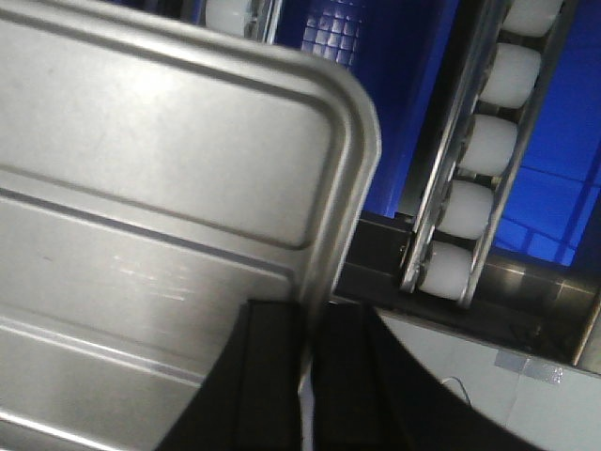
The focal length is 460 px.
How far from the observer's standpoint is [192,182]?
122 mm

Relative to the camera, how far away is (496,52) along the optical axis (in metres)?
0.237

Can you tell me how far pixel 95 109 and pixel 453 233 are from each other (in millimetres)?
199

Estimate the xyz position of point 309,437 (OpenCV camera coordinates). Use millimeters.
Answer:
(3, 69, 143)

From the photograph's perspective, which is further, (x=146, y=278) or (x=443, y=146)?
(x=443, y=146)

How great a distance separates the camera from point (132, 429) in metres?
0.159

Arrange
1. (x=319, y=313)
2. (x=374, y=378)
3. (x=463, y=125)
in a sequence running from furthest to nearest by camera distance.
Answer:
(x=463, y=125)
(x=319, y=313)
(x=374, y=378)

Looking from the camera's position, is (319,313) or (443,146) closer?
(319,313)

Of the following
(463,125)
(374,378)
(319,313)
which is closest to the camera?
(374,378)

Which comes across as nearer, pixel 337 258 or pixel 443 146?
pixel 337 258

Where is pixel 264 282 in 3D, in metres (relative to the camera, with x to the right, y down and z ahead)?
(-0.010, 0.020, 0.131)

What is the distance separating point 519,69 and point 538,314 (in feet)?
0.486

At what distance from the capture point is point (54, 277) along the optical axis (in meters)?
0.145

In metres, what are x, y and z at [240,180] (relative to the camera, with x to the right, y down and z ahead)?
(-0.015, -0.008, 0.120)

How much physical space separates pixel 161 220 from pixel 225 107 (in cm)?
4.1

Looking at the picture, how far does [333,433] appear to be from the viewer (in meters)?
0.072

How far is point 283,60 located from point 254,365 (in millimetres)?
64

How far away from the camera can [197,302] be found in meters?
0.141

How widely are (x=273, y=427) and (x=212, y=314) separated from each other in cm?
7.5

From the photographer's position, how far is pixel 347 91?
0.336 feet

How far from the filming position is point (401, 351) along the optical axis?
90 millimetres

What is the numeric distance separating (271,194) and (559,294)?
23.4 centimetres

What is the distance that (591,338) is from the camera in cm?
24.4
